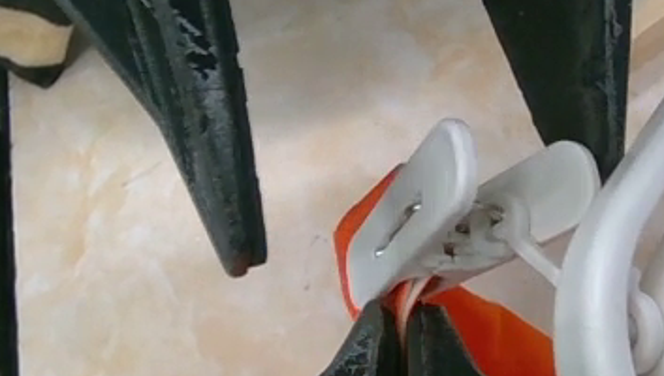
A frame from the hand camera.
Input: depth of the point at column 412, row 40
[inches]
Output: 14.6 inches
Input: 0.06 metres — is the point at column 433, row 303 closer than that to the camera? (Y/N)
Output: N
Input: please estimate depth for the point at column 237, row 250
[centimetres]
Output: 11.1 centimetres
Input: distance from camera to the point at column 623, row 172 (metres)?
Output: 0.116 metres
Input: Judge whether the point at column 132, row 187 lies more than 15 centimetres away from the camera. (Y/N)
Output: Y
